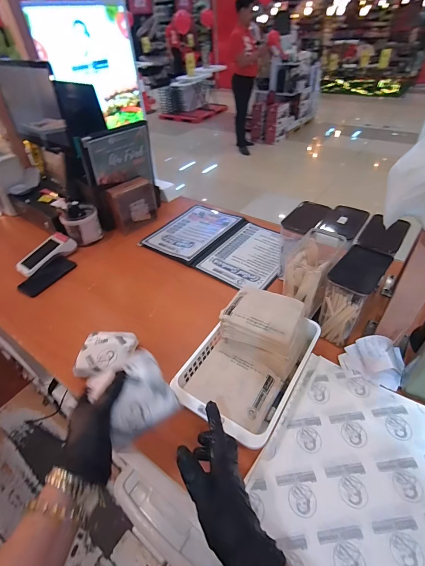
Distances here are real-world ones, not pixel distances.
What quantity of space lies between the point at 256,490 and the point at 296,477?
68 millimetres

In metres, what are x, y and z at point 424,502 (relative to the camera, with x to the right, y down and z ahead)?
(0.321, 0.333, 0.448)

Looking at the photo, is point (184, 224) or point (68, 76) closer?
point (184, 224)

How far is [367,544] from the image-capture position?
0.42 meters

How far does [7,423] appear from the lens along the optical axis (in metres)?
1.54

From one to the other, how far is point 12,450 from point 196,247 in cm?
131.1

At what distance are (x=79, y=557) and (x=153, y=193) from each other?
138.0cm

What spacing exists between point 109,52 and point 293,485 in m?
2.07

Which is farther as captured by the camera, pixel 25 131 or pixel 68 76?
pixel 25 131

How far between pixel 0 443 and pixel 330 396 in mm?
1585

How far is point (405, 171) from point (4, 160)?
51.52 inches

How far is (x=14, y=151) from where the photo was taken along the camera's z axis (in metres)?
1.14

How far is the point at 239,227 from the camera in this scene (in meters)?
1.04

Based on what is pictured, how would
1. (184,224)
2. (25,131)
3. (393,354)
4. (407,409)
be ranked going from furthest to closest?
(25,131), (184,224), (393,354), (407,409)

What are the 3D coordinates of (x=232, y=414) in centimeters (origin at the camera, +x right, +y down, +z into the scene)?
(3.5, 23.1, 52.0)

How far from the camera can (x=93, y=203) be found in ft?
3.25

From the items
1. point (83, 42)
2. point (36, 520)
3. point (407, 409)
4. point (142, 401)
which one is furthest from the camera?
point (83, 42)

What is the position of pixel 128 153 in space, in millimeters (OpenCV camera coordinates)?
(-280, -431, 983)

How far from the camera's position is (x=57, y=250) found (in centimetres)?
94.5

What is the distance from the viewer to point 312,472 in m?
0.48

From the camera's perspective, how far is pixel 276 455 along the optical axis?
1.656ft

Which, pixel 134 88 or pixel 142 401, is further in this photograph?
pixel 134 88

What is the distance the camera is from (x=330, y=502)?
45.4 cm
